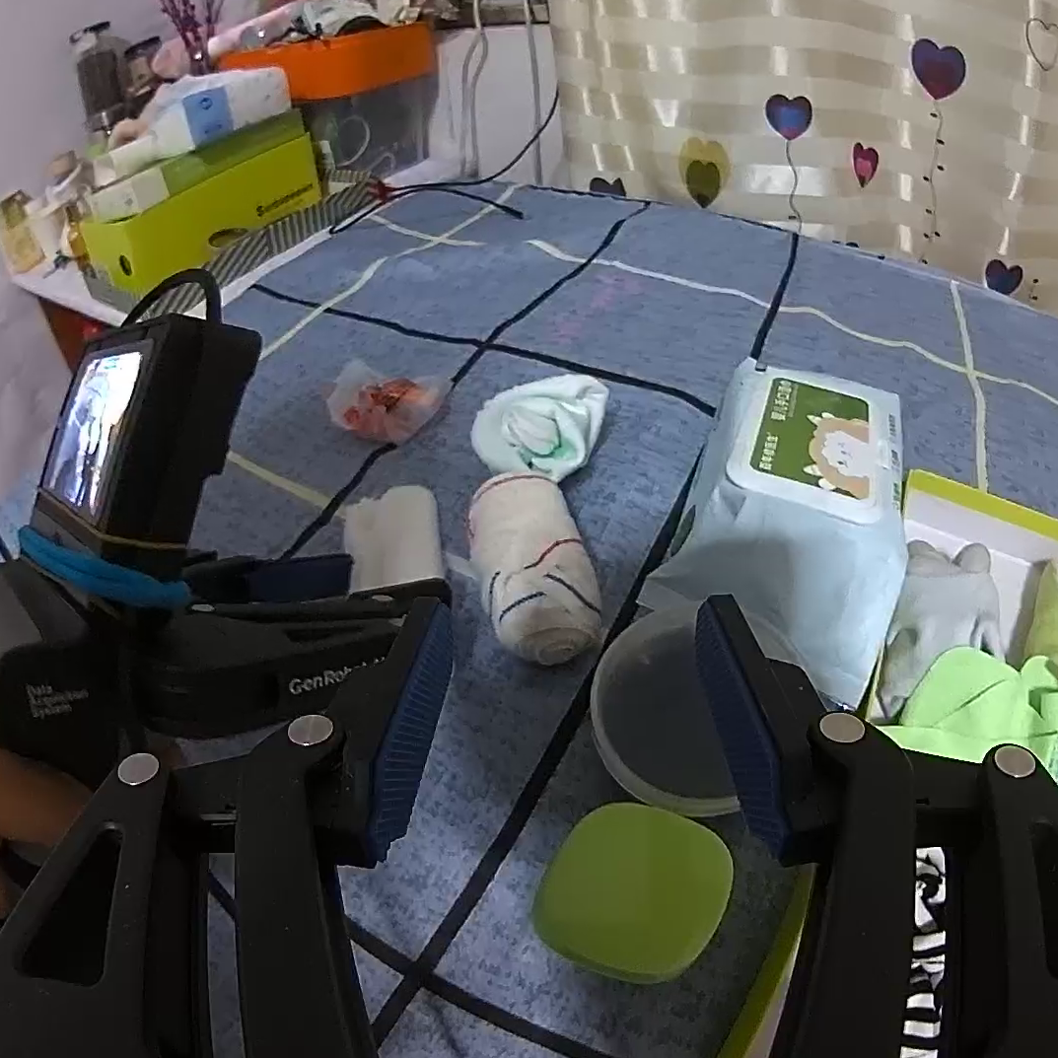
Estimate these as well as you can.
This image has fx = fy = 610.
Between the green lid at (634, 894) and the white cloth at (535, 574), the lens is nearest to the green lid.
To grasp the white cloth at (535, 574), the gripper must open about 4.3 cm.
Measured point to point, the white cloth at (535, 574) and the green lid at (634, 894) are 12.2 cm apart.
